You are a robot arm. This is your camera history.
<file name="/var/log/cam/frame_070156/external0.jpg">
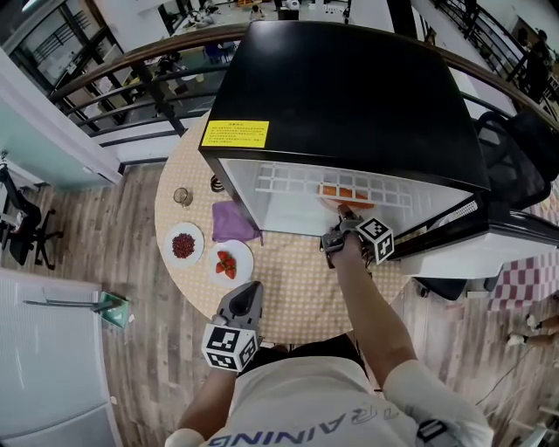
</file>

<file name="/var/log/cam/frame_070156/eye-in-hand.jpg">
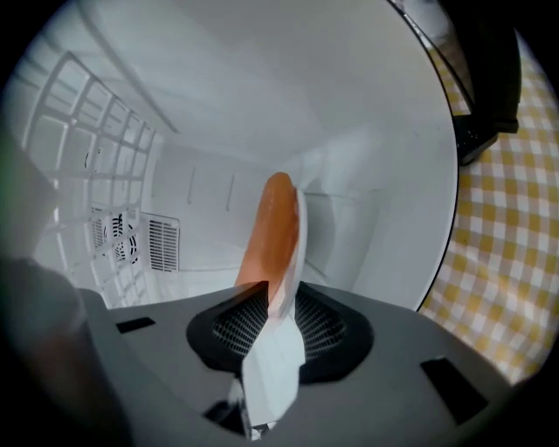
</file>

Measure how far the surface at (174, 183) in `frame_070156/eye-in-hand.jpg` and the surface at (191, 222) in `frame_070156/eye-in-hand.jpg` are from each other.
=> Around 6.4 centimeters.
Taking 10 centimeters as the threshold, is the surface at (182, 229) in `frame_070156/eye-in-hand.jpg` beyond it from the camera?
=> Yes.
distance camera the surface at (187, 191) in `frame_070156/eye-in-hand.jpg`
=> Around 17.0 centimeters.
